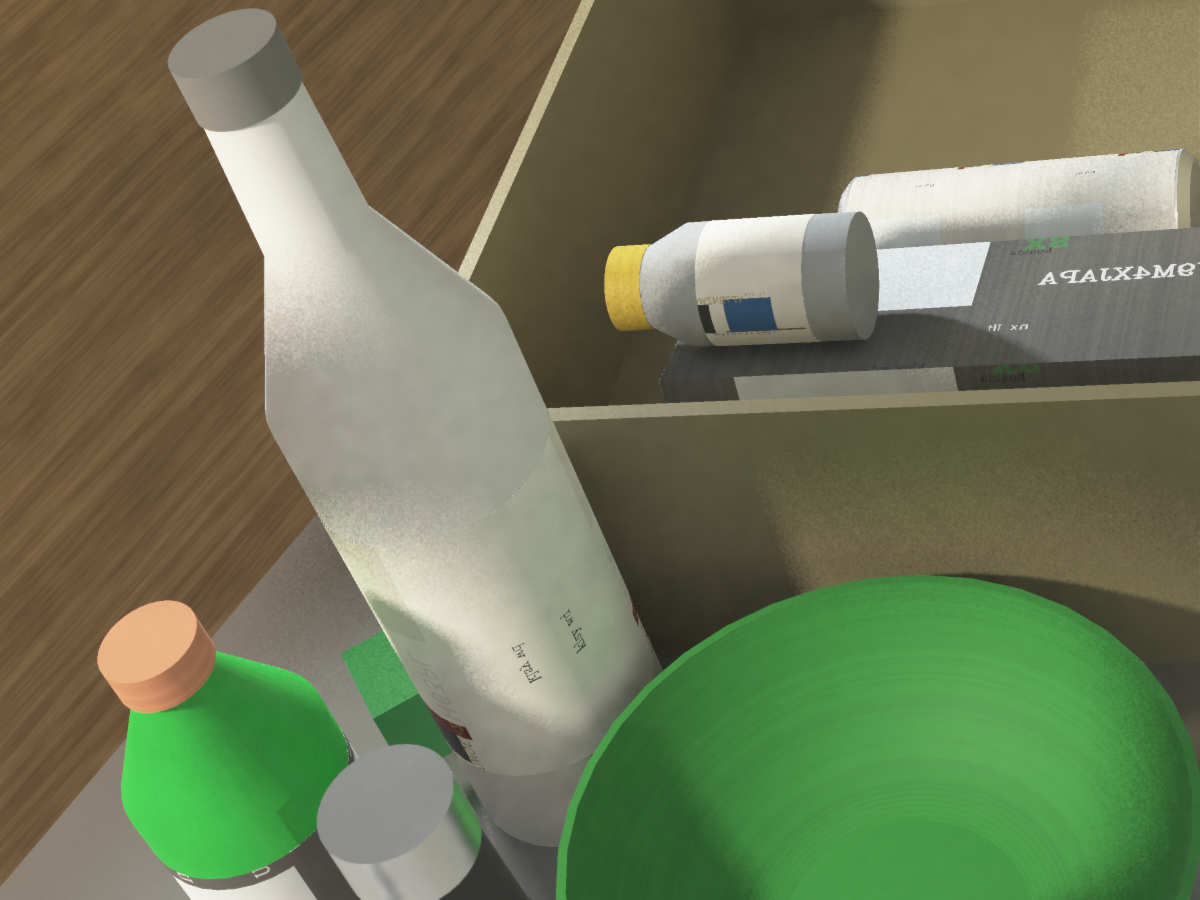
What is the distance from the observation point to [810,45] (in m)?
1.007

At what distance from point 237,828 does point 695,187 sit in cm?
44.4

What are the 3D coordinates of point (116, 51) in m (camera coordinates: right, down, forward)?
(-0.228, -0.188, 1.001)

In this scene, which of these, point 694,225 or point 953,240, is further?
point 953,240

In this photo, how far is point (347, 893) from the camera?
0.632 m

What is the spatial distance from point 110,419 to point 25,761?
17.3cm

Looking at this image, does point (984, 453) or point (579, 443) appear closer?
point (984, 453)

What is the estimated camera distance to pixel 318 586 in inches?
33.19

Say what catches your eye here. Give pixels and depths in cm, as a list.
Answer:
- bottle (223,761): 59.6 cm

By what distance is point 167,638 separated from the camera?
58.9cm

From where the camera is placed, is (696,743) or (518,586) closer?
(518,586)

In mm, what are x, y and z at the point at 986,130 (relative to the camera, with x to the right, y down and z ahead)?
(167, -138, 917)

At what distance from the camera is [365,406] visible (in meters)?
0.584

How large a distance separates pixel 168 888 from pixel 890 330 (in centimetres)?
32.1

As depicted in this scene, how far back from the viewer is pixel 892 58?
978 millimetres

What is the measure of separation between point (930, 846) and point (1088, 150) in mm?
350

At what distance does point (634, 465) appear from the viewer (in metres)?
0.687

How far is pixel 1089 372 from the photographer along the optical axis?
681 millimetres
